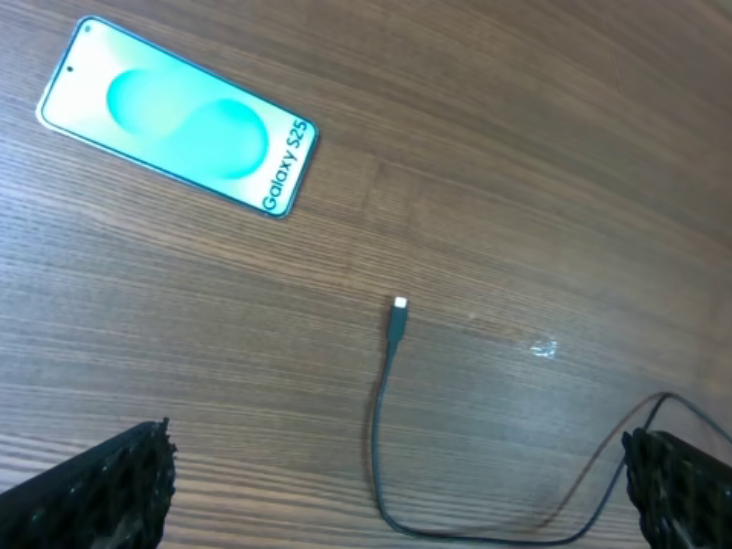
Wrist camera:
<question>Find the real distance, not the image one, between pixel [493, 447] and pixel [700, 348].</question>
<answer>approx. 9.7 inches</answer>
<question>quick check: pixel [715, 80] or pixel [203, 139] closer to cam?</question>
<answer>pixel [203, 139]</answer>
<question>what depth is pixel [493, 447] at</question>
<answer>approx. 15.1 inches</answer>
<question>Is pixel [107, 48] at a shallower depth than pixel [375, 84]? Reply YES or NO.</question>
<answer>YES</answer>
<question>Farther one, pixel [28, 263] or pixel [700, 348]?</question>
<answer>pixel [700, 348]</answer>
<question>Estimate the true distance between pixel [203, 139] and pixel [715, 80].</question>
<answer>approx. 19.4 inches</answer>
